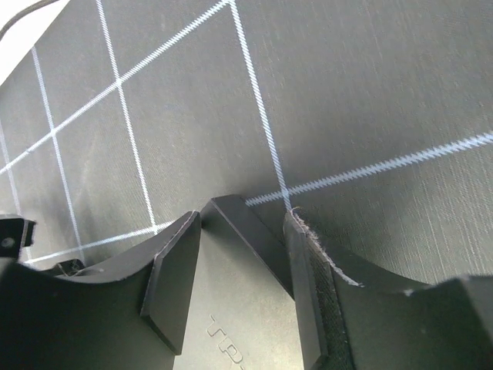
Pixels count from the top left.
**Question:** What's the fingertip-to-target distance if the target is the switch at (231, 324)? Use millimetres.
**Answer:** My estimate: 53 millimetres.

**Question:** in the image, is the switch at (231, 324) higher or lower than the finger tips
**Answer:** In the image, the switch at (231, 324) appears lower than the finger tips.

